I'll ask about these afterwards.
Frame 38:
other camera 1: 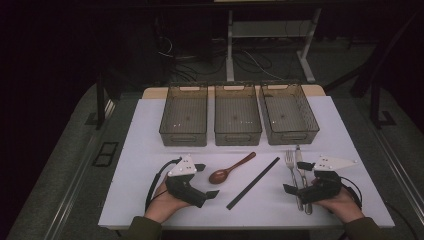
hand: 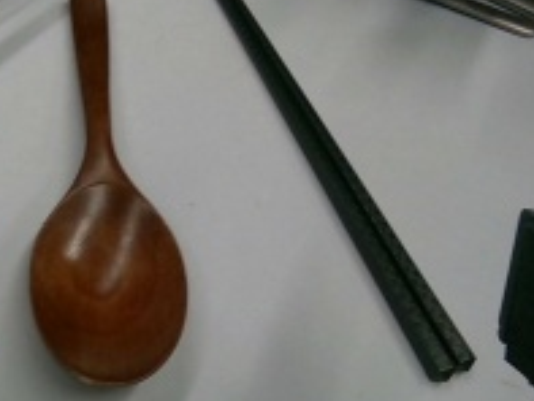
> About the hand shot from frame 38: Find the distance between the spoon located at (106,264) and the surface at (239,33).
I get 14.4cm.
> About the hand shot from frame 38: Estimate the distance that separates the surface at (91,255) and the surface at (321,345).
Roughly 6.9cm.
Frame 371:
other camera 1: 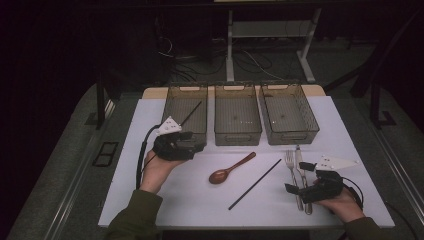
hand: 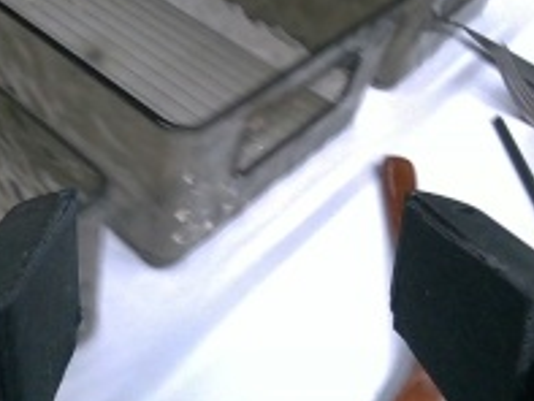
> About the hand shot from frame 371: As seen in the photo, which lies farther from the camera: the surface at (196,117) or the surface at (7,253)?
I think the surface at (196,117).
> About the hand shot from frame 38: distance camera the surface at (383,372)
Around 16.8cm.
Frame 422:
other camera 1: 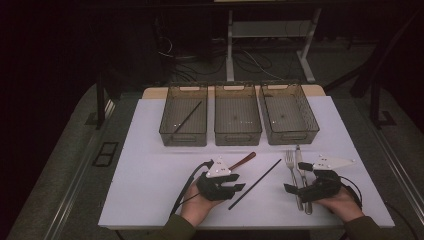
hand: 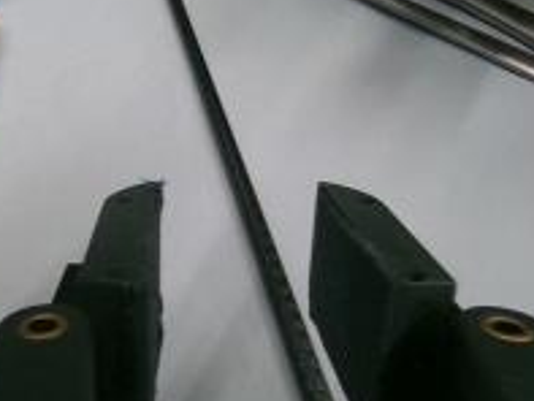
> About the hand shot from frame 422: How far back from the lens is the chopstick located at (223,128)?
I'd estimate 18.4cm.
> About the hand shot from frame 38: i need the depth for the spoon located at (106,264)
14.7cm, roughly.
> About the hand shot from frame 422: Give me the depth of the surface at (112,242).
The surface at (112,242) sits about 8.1cm away.
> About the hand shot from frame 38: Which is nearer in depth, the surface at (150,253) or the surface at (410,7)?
The surface at (150,253), it seems.
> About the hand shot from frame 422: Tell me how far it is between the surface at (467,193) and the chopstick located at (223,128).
Around 7.9cm.
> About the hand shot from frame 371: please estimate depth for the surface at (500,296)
It's about 7.7cm away.
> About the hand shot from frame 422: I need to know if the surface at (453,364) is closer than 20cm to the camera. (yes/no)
Yes.
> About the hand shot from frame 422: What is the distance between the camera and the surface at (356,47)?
About 22.8cm.
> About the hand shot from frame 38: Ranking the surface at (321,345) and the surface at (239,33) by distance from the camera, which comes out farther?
The surface at (239,33) is the farther one.
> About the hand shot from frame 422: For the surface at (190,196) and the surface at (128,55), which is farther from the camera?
The more distant is the surface at (128,55).
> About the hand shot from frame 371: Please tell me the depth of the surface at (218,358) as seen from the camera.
Somewhere near 21.7cm.
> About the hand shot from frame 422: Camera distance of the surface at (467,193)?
Roughly 19.4cm.
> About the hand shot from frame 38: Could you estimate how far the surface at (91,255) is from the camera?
Around 14.8cm.
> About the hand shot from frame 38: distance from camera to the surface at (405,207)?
Looks like 21.1cm.
